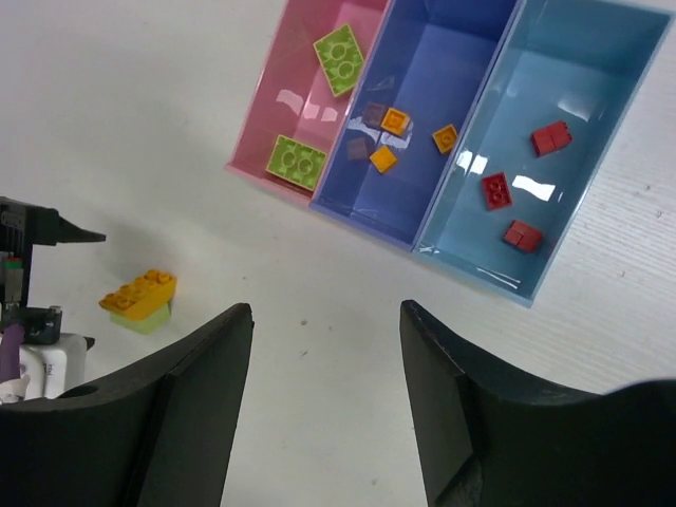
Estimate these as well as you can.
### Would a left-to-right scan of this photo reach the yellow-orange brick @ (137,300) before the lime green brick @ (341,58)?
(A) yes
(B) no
(A)

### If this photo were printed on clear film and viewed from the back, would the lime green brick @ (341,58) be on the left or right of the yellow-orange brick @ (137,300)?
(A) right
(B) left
(B)

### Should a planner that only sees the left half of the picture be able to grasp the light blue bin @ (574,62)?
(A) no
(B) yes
(A)

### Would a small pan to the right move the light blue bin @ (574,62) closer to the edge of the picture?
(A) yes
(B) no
(B)

